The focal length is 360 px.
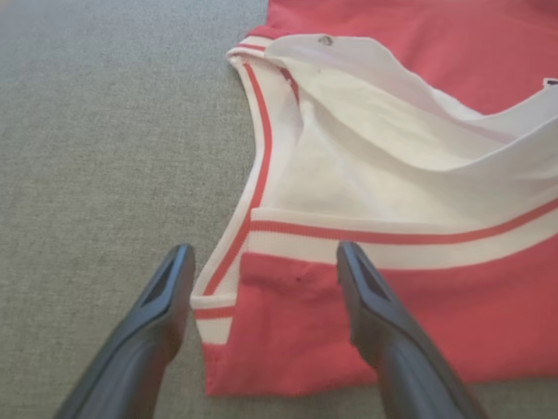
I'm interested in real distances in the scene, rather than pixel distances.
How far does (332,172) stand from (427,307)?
0.187 feet

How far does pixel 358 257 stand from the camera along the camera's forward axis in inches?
3.77

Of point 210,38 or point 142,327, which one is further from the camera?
point 210,38

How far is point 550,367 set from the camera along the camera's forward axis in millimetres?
124

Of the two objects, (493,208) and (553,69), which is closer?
(493,208)

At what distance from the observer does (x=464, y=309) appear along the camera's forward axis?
0.13m

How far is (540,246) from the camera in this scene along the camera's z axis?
0.14 meters

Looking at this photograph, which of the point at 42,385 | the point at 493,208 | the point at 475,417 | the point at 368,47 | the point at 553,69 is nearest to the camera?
the point at 475,417

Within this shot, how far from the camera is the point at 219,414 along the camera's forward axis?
120 mm

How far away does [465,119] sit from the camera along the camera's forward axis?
152 millimetres

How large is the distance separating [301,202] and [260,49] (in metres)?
0.10

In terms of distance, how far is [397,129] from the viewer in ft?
0.50

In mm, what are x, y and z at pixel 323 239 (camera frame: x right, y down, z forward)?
(15, 10, 127)

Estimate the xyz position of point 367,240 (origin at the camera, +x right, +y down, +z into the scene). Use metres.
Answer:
(0.031, 0.011, 0.129)

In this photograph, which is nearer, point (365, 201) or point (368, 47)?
point (365, 201)

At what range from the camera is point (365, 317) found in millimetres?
81

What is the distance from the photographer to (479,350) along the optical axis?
0.12 metres

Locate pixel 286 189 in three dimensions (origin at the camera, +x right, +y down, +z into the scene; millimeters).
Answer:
(3, -7, 136)

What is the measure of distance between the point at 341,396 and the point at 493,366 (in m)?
0.05

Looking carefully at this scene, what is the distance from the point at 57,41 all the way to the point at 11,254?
0.15 m

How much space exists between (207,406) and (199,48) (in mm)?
181

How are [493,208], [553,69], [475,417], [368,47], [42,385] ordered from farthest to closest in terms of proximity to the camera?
[553,69], [368,47], [493,208], [42,385], [475,417]

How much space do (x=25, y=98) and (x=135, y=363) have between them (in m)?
0.18
